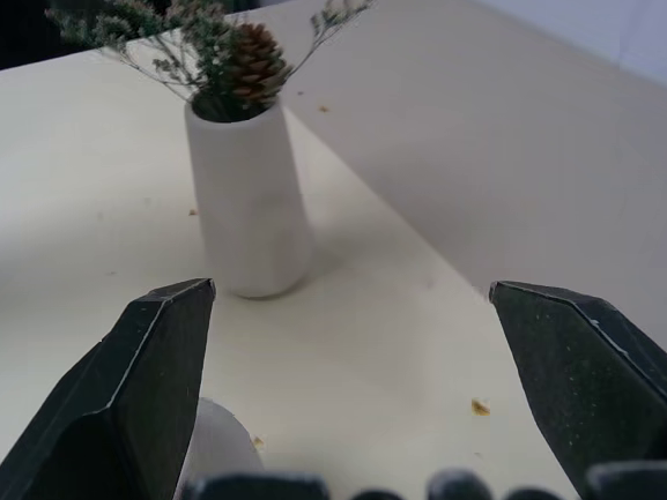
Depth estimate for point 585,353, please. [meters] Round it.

About 0.07 m.

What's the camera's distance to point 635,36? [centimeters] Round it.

That's 54 cm.

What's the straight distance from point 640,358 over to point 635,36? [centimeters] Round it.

Estimated: 63 cm.

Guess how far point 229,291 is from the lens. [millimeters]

Roughly 325 mm from the viewpoint.

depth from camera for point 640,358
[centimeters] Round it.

Around 7 cm.

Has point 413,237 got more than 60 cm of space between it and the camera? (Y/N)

N

